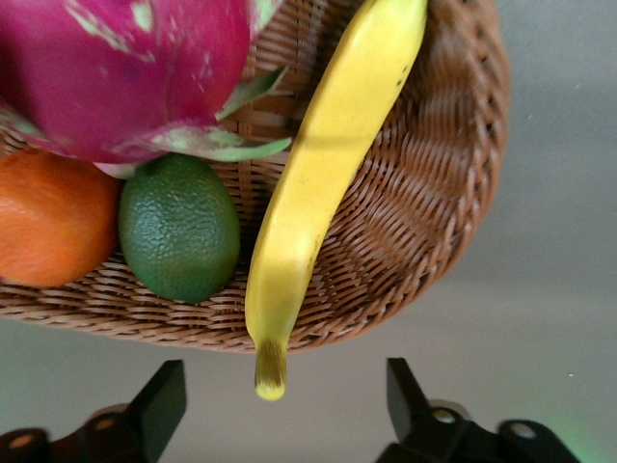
far object the surface at (120, 347) vs the wicker basket near (434, 212) ... The surface at (120, 347).
point-to-point distance the banana near (318, 184)–the surface at (508, 218) ... 15 centimetres.
front-most of the surface at (291, 294), the surface at (466, 110) ... The surface at (466, 110).
depth at the surface at (154, 177) ... 18 centimetres.
Distance (the wicker basket near (434, 212), the surface at (591, 122)) ... 13 centimetres.
viewer distance to the banana near (318, 184) ... 19 centimetres.
the surface at (591, 122) range from camera ... 23 centimetres.
depth gap the surface at (508, 218) vs the surface at (127, 140) ... 13 centimetres.
